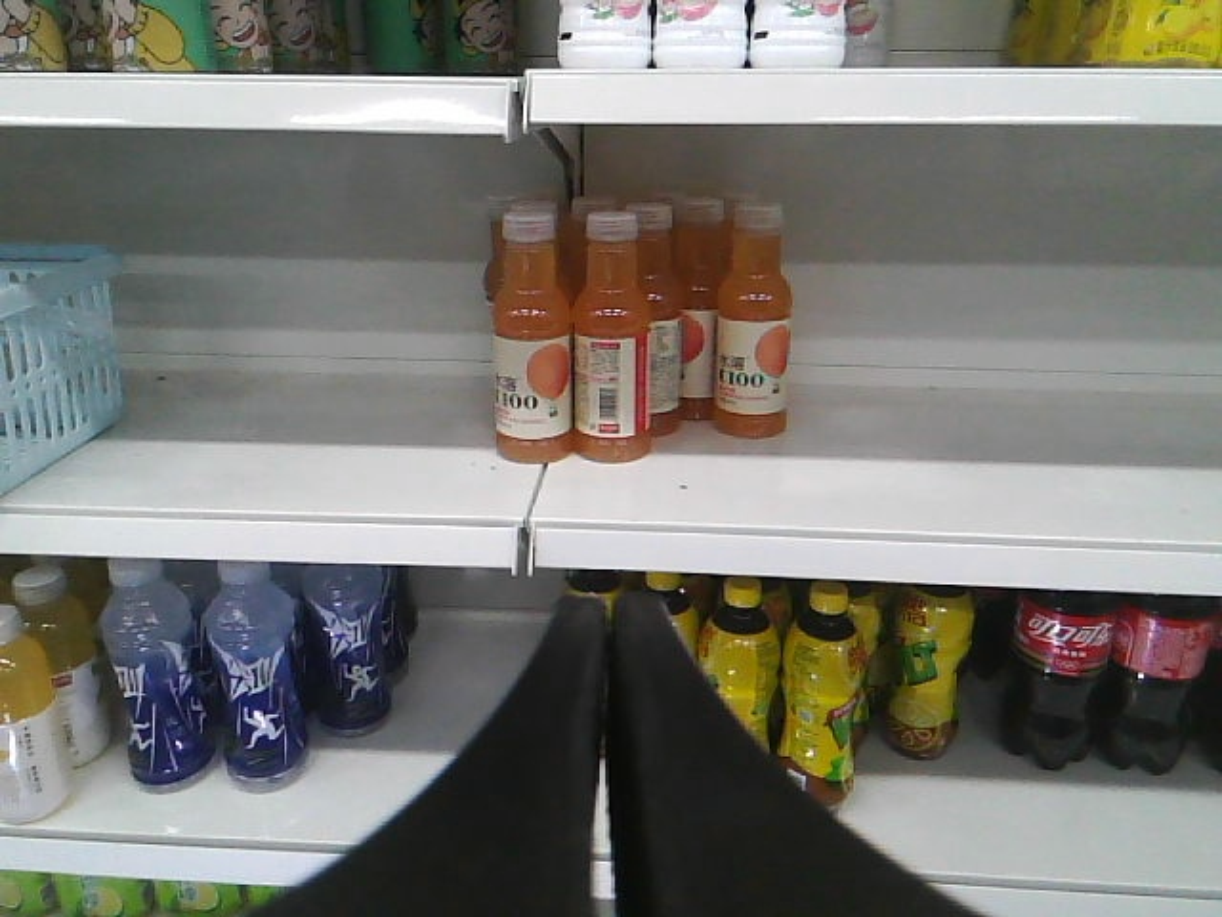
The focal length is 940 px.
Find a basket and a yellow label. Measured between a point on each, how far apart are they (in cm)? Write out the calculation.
Basket: pixel (62, 392), depth ~ 75.6 cm
Yellow label: pixel (825, 669), depth ~ 76.1 cm
Gap across the image ~ 64.7 cm
Depth gap = 76.1 - 75.6 = 0.5 cm
Distance = sqrt(gap across the image**2 + depth gap**2) = sqrt(64.7**2 + 0.5**2) = 64.7 cm
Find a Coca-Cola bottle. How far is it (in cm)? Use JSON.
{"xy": [1062, 629], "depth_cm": 81.3}
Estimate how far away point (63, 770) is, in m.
0.815
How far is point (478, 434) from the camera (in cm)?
83.1
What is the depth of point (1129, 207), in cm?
88.8
